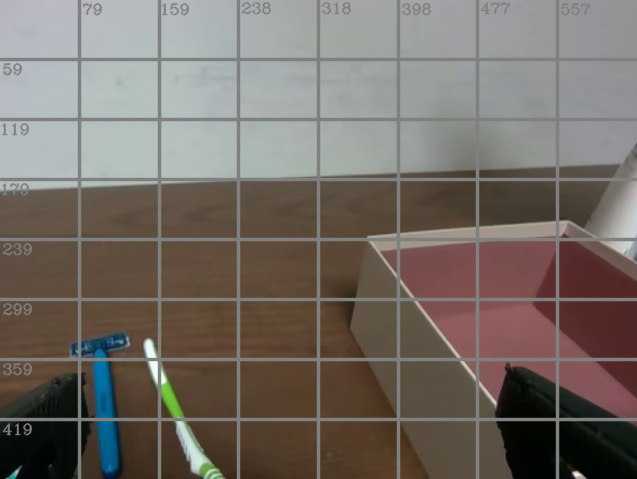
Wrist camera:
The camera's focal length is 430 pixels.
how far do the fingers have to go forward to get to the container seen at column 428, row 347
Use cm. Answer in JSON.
{"value_cm": 12.6}

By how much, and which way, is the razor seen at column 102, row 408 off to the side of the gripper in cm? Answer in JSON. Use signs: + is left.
{"left_cm": 11.5}

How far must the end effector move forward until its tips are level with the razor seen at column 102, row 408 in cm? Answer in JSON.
{"value_cm": 12.6}

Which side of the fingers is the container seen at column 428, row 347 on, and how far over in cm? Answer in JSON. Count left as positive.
{"left_cm": -8.4}

